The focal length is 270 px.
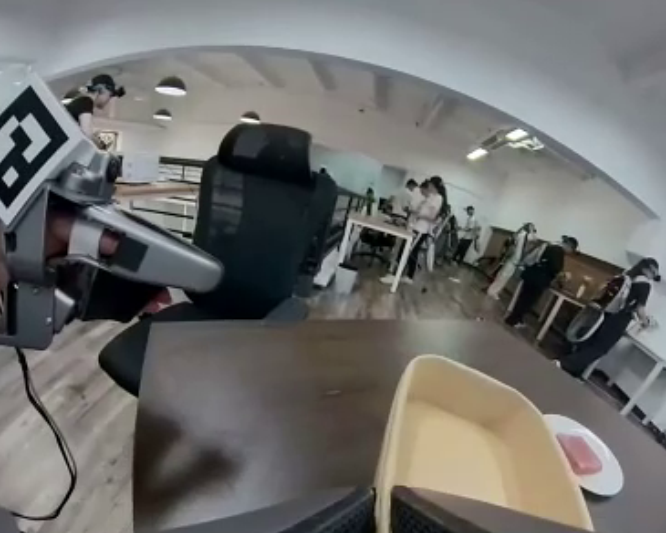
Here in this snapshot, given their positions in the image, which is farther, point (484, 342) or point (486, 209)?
point (486, 209)

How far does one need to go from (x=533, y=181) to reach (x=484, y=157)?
1214mm

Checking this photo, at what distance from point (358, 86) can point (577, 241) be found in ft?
15.294

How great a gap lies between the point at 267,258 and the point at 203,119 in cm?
569.6

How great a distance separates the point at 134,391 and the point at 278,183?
782mm

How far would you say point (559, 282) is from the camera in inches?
130.57

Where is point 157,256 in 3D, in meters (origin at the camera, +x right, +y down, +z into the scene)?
(-0.115, -0.011, 0.176)

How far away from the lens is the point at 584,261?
3236mm

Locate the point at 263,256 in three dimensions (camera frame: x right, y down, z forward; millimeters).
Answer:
(-244, -39, 1006)

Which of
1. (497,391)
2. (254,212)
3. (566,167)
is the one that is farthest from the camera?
(566,167)

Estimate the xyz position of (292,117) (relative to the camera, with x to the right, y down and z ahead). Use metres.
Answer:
(-0.826, -2.908, 5.448)

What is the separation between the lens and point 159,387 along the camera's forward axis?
0.879ft

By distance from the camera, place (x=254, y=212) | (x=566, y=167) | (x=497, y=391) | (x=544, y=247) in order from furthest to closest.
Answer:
(x=566, y=167) > (x=544, y=247) > (x=254, y=212) > (x=497, y=391)

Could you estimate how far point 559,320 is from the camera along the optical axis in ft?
10.420

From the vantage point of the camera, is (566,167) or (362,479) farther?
(566,167)

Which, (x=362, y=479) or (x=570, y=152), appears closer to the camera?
(x=362, y=479)

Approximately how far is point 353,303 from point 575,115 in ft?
9.880

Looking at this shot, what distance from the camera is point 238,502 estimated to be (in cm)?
16.4

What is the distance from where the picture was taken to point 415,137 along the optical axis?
5395 mm

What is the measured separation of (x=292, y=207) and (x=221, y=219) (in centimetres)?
26.9

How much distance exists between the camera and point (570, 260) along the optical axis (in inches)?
139.58

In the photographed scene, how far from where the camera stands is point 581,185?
3.787 metres

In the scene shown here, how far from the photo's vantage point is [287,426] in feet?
0.828
